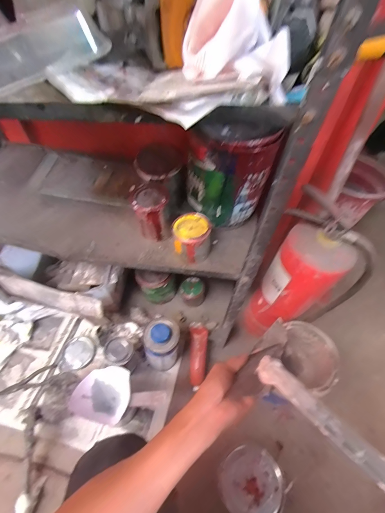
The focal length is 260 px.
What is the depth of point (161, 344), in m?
0.64
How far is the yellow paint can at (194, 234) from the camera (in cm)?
53.6
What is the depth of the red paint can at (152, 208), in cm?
54.8
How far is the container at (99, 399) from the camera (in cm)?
60.0
